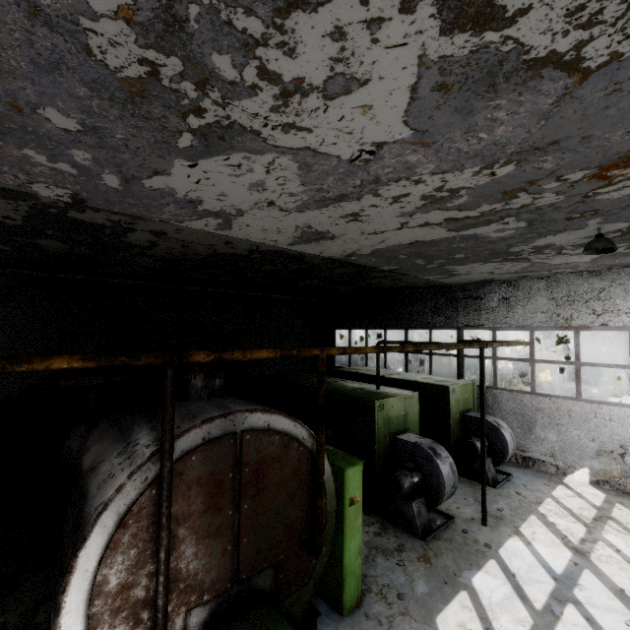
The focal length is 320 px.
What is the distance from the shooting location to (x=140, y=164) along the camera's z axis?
159 inches

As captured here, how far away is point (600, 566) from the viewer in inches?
258

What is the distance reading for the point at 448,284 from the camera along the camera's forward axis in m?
13.7

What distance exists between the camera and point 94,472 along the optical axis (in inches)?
156

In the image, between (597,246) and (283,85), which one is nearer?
(283,85)

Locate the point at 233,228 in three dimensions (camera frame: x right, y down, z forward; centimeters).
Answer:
(-168, -178, 653)

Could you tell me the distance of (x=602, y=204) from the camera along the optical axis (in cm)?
507

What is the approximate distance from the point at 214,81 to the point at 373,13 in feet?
4.50

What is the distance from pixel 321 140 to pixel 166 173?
2.22 metres

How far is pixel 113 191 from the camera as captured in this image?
190 inches

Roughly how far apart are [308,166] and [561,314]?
1121 cm

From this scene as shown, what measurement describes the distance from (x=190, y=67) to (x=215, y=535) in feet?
16.1

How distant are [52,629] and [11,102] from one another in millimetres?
4970

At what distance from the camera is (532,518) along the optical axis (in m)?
8.24

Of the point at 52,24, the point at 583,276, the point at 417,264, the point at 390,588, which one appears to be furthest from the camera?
the point at 583,276

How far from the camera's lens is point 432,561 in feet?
21.8

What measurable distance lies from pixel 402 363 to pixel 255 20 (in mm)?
25690

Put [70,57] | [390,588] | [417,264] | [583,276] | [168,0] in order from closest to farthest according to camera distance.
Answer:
[168,0] < [70,57] < [390,588] < [417,264] < [583,276]

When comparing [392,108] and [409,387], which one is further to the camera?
[409,387]

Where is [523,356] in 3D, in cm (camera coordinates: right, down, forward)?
(2082, 418, 3150)

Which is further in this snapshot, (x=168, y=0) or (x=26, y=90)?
(x=26, y=90)

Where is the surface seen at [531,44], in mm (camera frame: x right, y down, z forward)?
(1574, -1969, 2295)

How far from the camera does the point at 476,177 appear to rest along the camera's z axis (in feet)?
14.0
